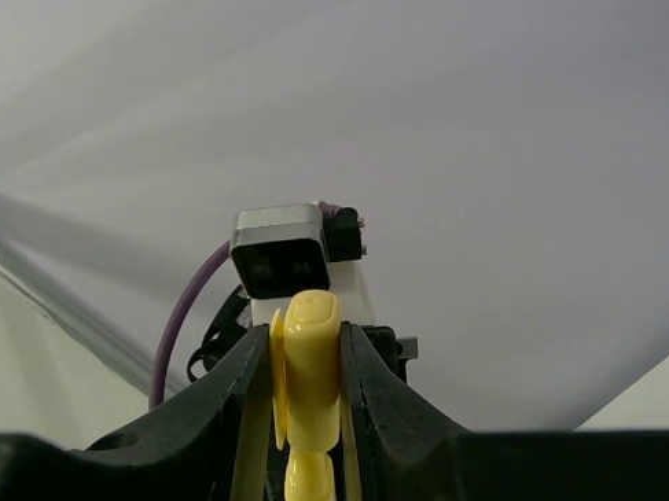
Prompt: Now find how far the spot at (447, 236) is from the spot at (326, 37). (in mm) Format: JSON
Response: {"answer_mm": 258}

Prompt: How distant is the spot at (297, 284) from the spot at (331, 321) (mm)? Format: JSON
Response: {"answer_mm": 128}

Prompt: Say which is more distant from the camera: the spot at (447, 236) or the spot at (297, 284). Format: JSON
Response: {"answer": "spot at (447, 236)"}

